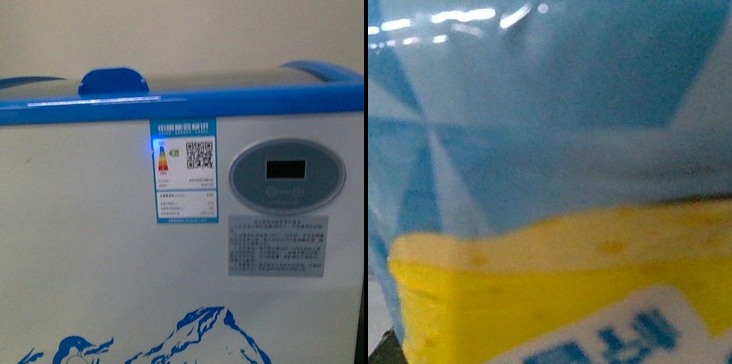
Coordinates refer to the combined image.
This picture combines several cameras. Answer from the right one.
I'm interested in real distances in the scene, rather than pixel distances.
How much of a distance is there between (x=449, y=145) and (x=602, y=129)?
0.112ft

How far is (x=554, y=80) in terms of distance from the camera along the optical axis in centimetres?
11.0

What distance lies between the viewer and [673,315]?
81 millimetres

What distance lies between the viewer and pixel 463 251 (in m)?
0.10

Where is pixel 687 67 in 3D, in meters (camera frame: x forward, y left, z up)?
(0.109, -0.029, 0.024)

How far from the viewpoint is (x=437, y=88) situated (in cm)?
11.5

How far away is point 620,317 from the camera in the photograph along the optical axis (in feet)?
0.25

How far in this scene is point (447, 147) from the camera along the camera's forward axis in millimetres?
114

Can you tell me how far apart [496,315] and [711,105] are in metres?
0.07

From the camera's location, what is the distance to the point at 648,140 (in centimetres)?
10.9

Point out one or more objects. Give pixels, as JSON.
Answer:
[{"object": "plastic drink bottle", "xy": [609, 170]}]

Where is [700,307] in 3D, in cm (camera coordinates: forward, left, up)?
(8.1, -2.3, -1.9)

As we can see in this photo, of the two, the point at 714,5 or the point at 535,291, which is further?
the point at 714,5

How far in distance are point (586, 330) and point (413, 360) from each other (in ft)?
0.08

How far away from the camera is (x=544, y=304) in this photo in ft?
0.26
